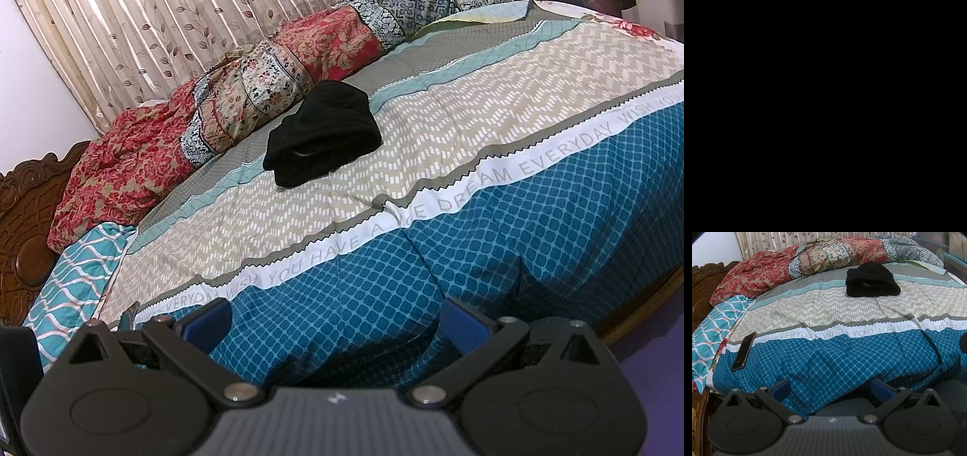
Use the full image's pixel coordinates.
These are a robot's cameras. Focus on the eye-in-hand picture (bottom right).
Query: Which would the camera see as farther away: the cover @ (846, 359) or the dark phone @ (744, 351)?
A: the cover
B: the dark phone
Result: B
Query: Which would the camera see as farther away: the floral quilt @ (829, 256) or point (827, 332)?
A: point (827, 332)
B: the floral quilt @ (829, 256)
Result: B
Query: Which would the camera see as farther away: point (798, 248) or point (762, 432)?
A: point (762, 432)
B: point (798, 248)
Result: B
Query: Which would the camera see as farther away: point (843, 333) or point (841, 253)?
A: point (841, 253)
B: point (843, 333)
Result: A
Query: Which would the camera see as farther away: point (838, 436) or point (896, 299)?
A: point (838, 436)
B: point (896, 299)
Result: B
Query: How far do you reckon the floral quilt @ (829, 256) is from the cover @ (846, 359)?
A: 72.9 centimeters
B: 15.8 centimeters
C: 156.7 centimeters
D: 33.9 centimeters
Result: A
